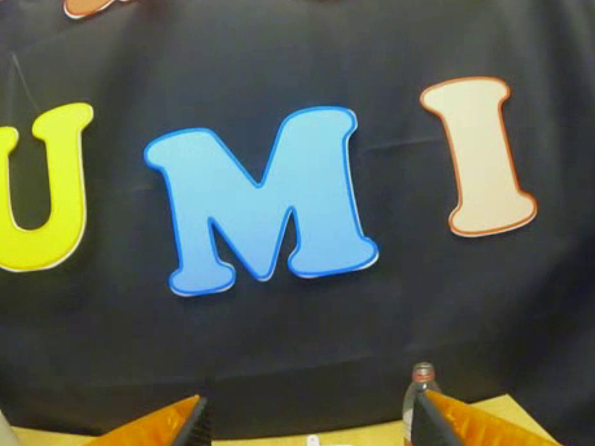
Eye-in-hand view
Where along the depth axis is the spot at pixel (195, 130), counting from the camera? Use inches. roughly 26.6in
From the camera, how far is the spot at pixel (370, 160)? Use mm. roughly 670mm
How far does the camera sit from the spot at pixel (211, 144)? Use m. roughly 0.673m
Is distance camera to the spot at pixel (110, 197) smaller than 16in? nope
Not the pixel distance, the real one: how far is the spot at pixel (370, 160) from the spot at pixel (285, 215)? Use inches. roughly 6.8in
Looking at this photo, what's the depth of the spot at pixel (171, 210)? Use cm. roughly 67.8cm
